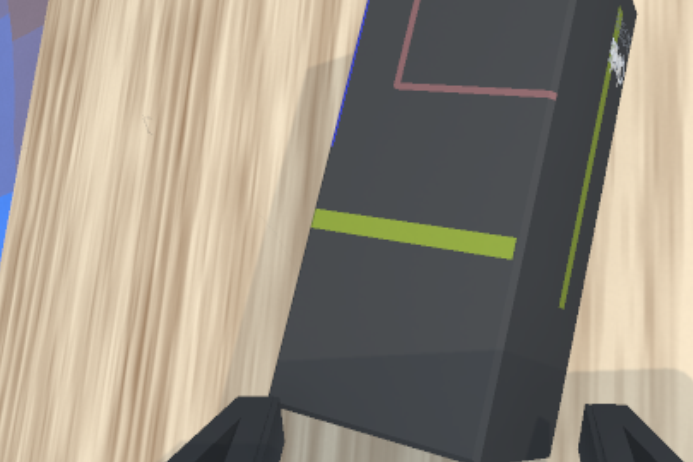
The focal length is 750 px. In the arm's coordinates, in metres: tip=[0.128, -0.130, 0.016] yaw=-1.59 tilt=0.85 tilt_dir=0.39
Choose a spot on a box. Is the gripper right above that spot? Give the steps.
Box: at (464, 183)
Where the gripper would land if lowered vertically: (495, 423)
Gap right in the picture ≈ 0.007 m (measured parallel to the ground, though from here the point appears left of the landing spot)
Gap up in the picture ≈ 0.031 m
Picture right, in the arm's axes = (cos(yaw), sin(yaw)) = (cos(-1.59), sin(-1.59)) = (-0.019, -1.000)
Picture up, in the arm's axes = (-sin(yaw), cos(yaw)) = (1.000, -0.019)
Move = gap right × picture right + gap up × picture up = 0.007 × (-0.019, -1.000) + 0.031 × (1.000, -0.019) = (0.031, -0.008) m
New position = tip + move = (0.128, -0.130) + (0.031, -0.008) = (0.159, -0.138) m
Length of the move = √(0.031² + (-0.008)²) = 0.032 m
Lined up (within 0.02 m)? 0.032 ≥ 0.02, so no
